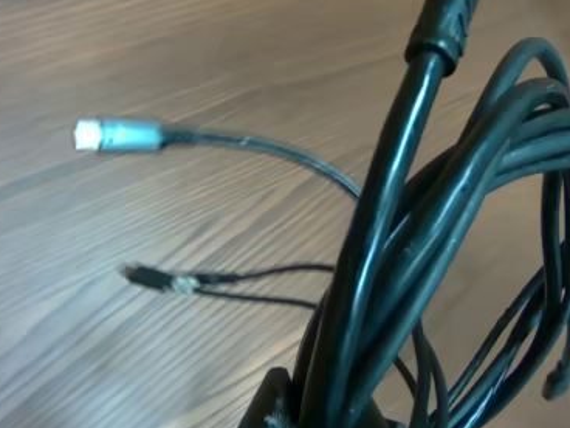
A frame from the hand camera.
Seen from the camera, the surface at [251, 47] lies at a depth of 538 mm.
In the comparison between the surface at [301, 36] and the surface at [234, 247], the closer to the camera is the surface at [234, 247].
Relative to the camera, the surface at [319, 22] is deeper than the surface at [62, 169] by 188 mm.
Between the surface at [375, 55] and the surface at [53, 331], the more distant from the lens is the surface at [375, 55].
